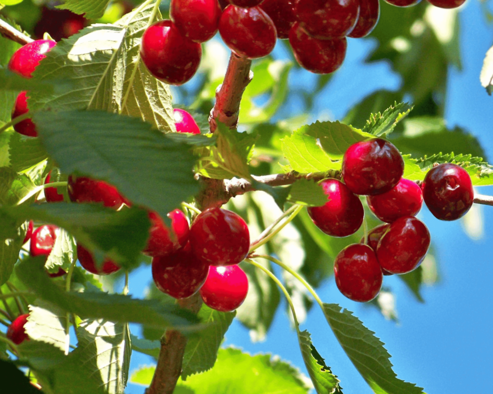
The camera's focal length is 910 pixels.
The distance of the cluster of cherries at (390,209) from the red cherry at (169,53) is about 108mm.
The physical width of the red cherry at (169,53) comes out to 24mm.
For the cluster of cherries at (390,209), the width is 60mm.
